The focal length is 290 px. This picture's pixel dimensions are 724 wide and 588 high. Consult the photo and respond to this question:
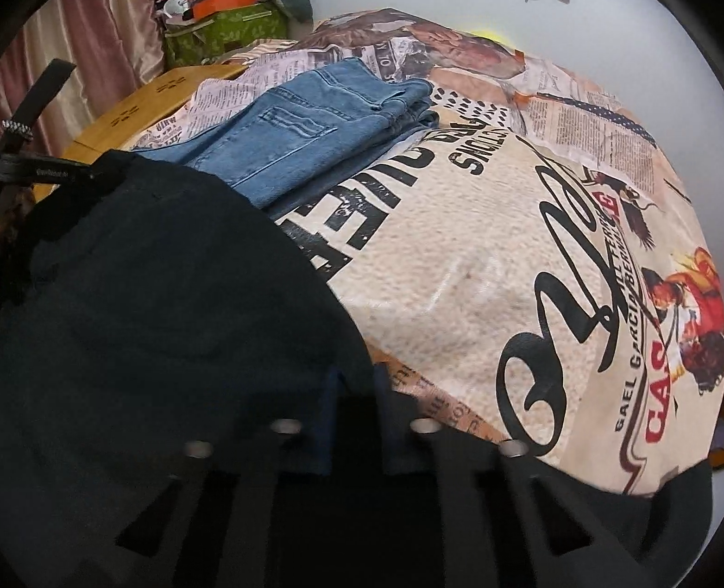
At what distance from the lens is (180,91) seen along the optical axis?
385mm

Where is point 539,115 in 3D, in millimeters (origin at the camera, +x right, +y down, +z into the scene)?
(233, -233, 264)

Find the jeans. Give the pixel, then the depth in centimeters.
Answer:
[313,125], 23.2 centimeters

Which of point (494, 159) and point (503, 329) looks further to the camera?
point (494, 159)

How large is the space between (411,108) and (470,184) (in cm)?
14.8

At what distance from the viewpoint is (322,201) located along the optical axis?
140 mm

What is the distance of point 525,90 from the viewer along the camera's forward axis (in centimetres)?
27.8

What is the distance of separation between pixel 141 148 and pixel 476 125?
1.275ft

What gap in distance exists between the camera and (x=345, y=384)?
0.098 metres

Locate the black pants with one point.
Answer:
[151,297]

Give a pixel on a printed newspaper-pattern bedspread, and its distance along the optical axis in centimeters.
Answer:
(475, 273), 12.2 centimeters

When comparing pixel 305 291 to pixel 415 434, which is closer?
pixel 415 434

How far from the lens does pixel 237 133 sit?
0.248 meters

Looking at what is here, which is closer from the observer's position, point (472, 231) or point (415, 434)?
point (415, 434)

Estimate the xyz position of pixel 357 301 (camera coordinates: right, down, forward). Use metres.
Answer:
(-0.002, 0.003, 0.117)

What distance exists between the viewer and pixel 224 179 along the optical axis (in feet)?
0.661

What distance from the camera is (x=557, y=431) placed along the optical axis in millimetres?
109

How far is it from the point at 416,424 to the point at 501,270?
0.275 ft

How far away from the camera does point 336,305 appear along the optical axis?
115mm

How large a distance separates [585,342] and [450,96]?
34.7cm
